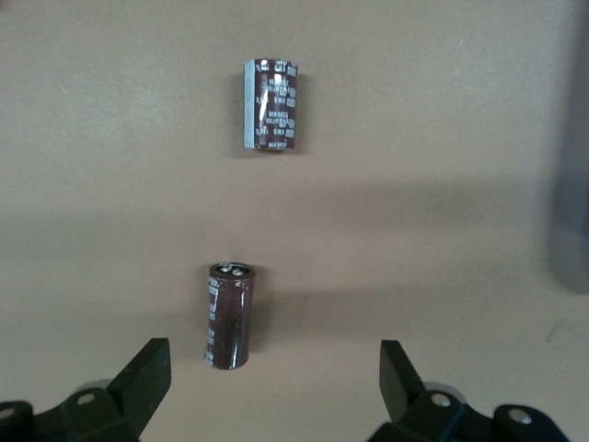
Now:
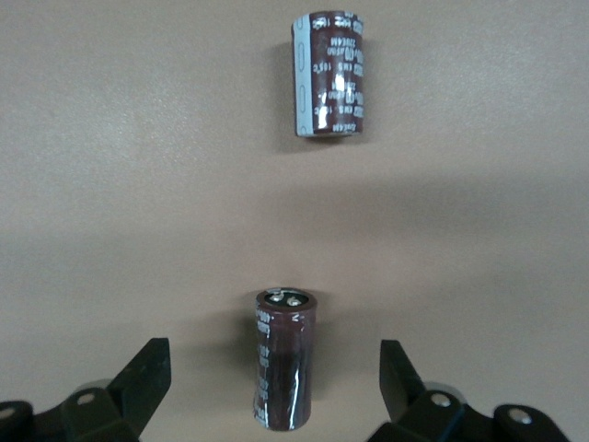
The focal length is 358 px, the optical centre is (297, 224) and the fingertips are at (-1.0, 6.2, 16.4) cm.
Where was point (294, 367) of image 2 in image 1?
[236, 321]
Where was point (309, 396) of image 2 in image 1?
[248, 343]
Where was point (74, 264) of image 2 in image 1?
[68, 235]
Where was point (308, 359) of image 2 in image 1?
[247, 316]
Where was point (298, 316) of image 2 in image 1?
[240, 283]
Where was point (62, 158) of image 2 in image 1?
[62, 151]
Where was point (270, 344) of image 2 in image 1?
[217, 303]
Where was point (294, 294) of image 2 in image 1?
[239, 267]
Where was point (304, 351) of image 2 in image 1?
[244, 309]
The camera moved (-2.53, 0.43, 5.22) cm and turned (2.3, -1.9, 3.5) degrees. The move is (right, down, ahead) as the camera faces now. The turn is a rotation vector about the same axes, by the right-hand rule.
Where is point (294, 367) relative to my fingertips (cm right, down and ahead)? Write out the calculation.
Match in image 1: (236, 321)
Lens distortion: small
Without the rotation = (236, 321) rotated by (-2.3, 1.9, -3.5) degrees = (254, 339)
Disparity in x = 254 - 294 = -40 px
Pixels from centre = 254 - 297 = -43 px
Depth = (focal length * move right - pixels from centre * move ahead) / disparity = (358 * (-2.53) - (-43) * 5.22) / (-40) = (-905.74 - (-224.46)) / (-40) = -681.28 / (-40) = 17.0 cm
Right of the camera = (x - centre x) * depth / focal length = (294 - 297) * 17.0 / 358 = -0.1 cm
Down from the camera = (y - centre y) * depth / focal length = (367 - 224) * 17.0 / 358 = 6.8 cm
From the fingertips = (right, down, depth) - fingertips = (-0.1, 6.8, 17.0) - (-1.0, 6.2, 16.4) = (0.9, 0.6, 0.6) cm
Between the fingers? maybe
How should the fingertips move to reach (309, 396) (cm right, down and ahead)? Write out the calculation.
Match in image 1: (248, 343)
Lens distortion: small
Without the rotation = (248, 343) rotated by (-2.3, 1.9, -3.5) degrees = (267, 361)
Disparity in x = 267 - 309 = -42 px
Pixels from centre = 267 - 297 = -30 px
Depth = (focal length * move right - pixels from centre * move ahead) / disparity = (358 * (-2.53) - (-30) * 5.22) / (-42) = (-905.74 - (-156.6)) / (-42) = -749.14 / (-42) = 17.8 cm
Right of the camera = (x - centre x) * depth / focal length = (309 - 297) * 17.8 / 358 = 0.6 cm
Down from the camera = (y - centre y) * depth / focal length = (396 - 224) * 17.8 / 358 = 8.6 cm
From the fingertips = (right, down, depth) - fingertips = (0.6, 8.6, 17.8) - (-1.0, 6.2, 16.4) = (1.6, 2.4, 1.4) cm
Between the fingers? no
